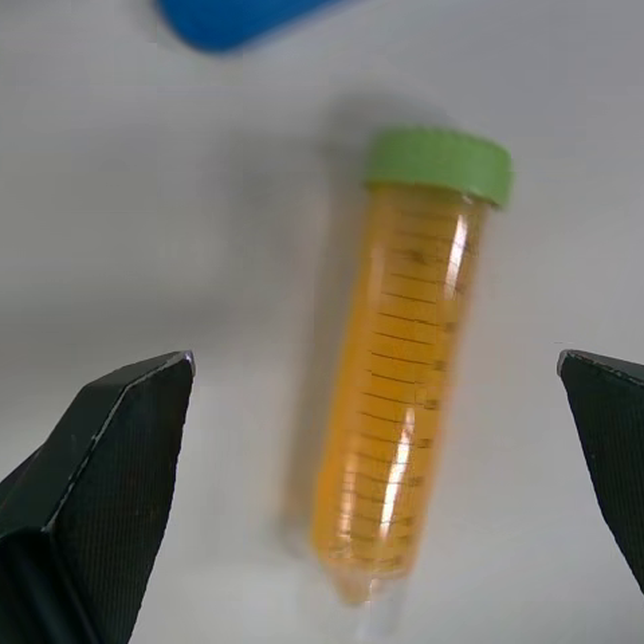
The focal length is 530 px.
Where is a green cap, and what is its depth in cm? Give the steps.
Position in the image: (438, 157)
Endpoints: (372, 150), (511, 174)
Size in pixels = sqrt((511 - 372)^2 + (174 - 150)^2) = 141 px
Real size ≈ 3.3 cm
Depth = focal length * real size / size in pixels = 530 * 3.3 / 141 = 12.4 cm
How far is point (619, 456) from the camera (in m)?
0.081
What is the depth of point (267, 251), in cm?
14.1
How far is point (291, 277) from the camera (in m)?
0.142
